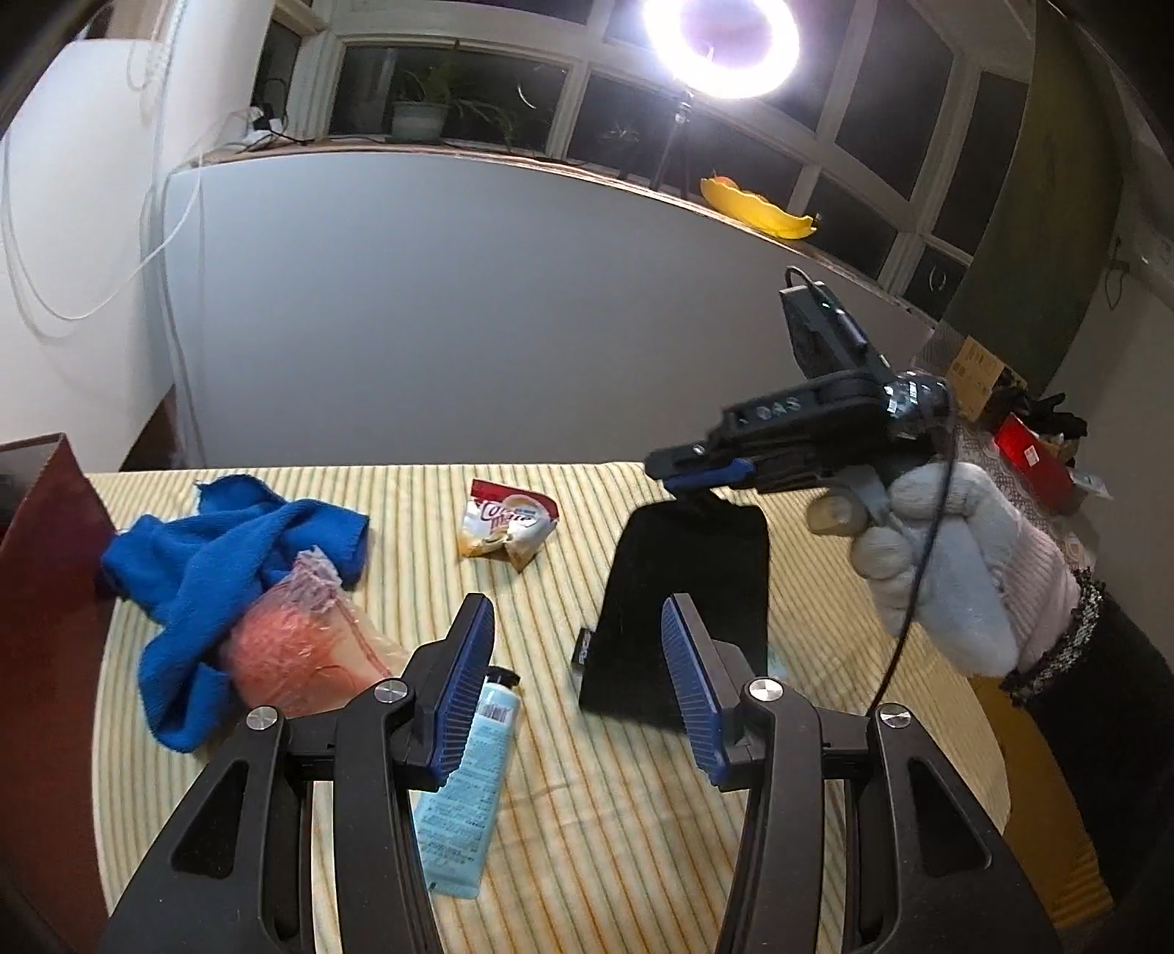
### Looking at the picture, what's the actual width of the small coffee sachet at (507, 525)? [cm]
5.6 centimetres

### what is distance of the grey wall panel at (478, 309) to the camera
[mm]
561 millimetres

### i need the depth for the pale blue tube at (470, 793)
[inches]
6.2 inches

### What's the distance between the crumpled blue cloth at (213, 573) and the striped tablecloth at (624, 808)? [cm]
21.3 centimetres

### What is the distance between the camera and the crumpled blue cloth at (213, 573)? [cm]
14.6 centimetres

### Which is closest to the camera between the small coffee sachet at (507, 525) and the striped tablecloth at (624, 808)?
the striped tablecloth

